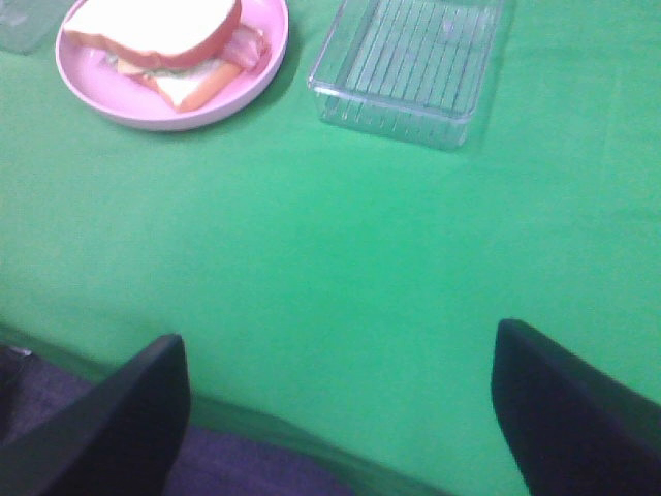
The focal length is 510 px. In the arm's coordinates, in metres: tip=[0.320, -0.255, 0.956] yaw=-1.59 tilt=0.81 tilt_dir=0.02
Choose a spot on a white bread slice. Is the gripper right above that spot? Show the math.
White bread slice: pixel (152, 33)
Where the gripper would land: (335, 434)
Gap right in the picture ≈ -0.151 m
Gap up in the picture ≈ 0.309 m
Picture right, in the arm's axes = (cos(yaw), sin(yaw)) = (cos(-1.59), sin(-1.59)) = (-0.019, -1.000)
Picture up, in the arm's axes = (-sin(yaw), cos(yaw)) = (1.000, -0.019)
Move = gap right × picture right + gap up × picture up = -0.151 × (-0.019, -1.000) + 0.309 × (1.000, -0.019) = (0.312, 0.145) m
New position = tip + move = (0.320, -0.255) + (0.312, 0.145) = (0.632, -0.110) m
Distance to move = √(0.312² + 0.145²) = 0.344 m
Lined up (within 0.02 m)? 0.344 ≥ 0.02, so no
